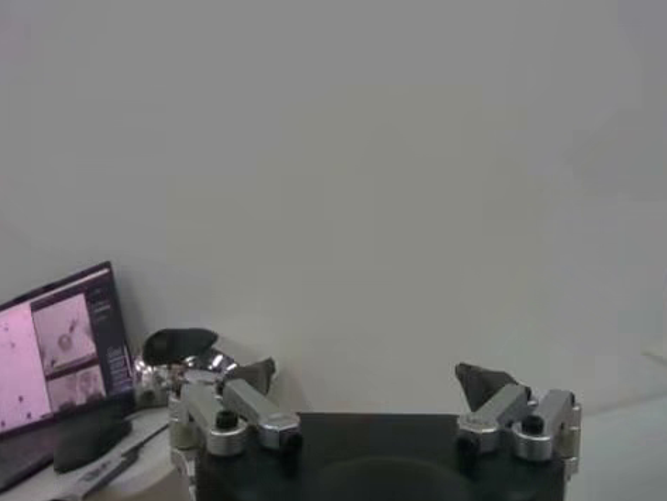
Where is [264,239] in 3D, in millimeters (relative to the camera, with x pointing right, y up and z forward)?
(-114, 19, 775)

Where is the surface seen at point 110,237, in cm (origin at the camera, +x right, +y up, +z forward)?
(-41.1, 2.3, 86.8)

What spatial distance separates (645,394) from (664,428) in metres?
0.082

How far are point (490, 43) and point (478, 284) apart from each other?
0.346 meters

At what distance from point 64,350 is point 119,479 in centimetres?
50.8

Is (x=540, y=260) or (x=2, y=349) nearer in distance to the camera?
(x=540, y=260)

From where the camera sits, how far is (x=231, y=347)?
30.89 inches

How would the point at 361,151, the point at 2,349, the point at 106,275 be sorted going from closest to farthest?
1. the point at 361,151
2. the point at 106,275
3. the point at 2,349

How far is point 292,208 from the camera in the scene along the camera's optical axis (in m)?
0.757

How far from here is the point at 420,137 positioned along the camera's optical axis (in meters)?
0.690

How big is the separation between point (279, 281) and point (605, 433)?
0.514m

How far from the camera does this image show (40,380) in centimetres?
89.4

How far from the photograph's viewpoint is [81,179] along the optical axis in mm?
880

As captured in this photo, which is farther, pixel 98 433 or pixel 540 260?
pixel 540 260

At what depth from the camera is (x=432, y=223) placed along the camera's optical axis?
0.693 m

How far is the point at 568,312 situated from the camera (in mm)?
644

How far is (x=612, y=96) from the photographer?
61.2 centimetres

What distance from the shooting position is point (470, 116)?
26.27 inches

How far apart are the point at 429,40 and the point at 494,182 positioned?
230mm

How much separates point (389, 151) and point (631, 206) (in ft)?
1.127

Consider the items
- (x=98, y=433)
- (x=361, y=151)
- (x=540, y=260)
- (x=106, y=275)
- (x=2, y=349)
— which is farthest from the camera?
(x=2, y=349)

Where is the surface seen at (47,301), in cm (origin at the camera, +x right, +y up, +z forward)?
(-54.4, -9.7, 89.4)

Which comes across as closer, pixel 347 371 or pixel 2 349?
pixel 347 371
